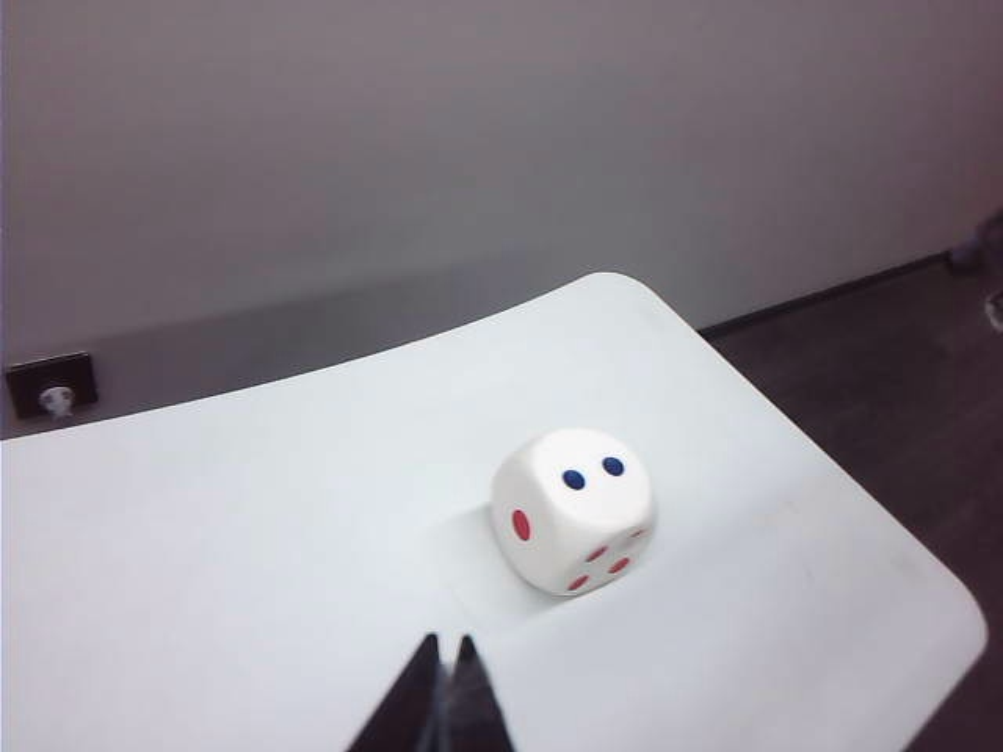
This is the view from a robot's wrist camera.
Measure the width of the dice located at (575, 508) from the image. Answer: I'd estimate 10.8 cm.
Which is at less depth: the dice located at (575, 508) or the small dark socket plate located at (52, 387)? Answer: The dice, by the look of it.
